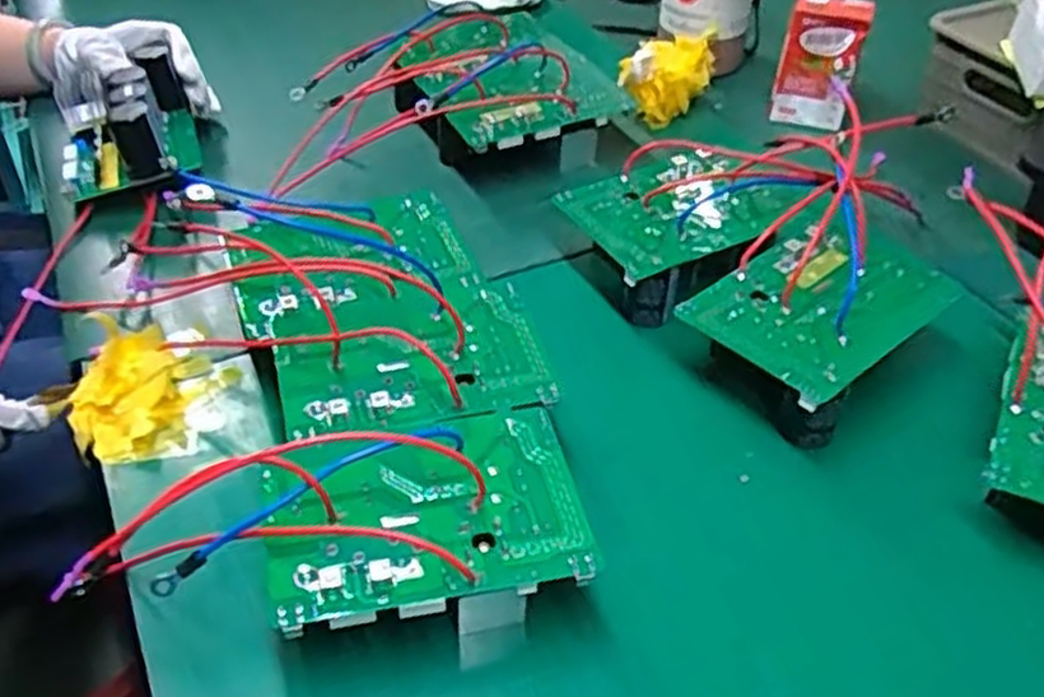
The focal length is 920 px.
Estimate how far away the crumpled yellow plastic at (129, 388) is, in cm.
58.0
